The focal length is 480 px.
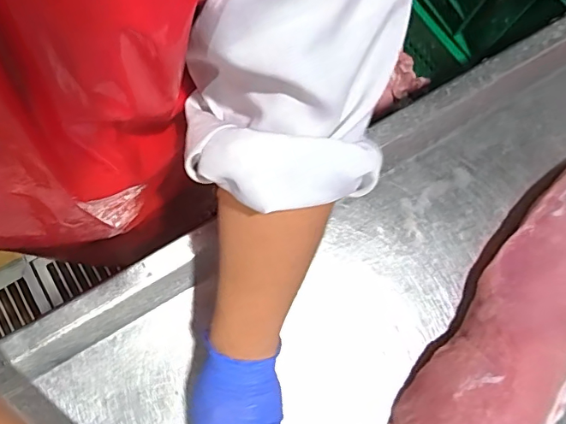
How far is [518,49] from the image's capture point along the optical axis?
61.5 cm

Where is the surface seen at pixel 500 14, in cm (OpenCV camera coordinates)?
(37.0, -34.8, 95.5)

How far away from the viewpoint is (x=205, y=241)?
50.8 cm

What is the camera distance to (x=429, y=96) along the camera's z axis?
1.907ft

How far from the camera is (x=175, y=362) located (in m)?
0.473

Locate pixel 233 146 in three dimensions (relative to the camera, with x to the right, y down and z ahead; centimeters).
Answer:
(-3.2, -3.8, 28.7)

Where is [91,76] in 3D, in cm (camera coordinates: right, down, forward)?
(-9.2, -6.4, 21.7)

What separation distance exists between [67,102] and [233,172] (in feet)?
0.339

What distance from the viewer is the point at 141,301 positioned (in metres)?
0.475

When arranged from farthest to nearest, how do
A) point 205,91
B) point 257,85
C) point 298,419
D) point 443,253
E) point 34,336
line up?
point 443,253 > point 298,419 > point 34,336 > point 205,91 > point 257,85

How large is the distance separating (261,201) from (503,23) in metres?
0.839

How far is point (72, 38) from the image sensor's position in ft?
0.644

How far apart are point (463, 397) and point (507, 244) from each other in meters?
0.169

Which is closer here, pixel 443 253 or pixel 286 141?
pixel 286 141

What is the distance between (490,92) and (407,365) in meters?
0.326

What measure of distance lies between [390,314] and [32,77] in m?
0.435

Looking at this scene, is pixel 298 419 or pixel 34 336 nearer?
pixel 34 336

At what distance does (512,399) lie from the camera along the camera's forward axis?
465mm

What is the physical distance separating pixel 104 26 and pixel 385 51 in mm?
159

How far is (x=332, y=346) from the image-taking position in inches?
20.52

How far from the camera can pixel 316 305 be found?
52.9cm

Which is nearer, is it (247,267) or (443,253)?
(247,267)

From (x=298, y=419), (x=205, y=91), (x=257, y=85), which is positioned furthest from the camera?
(x=298, y=419)
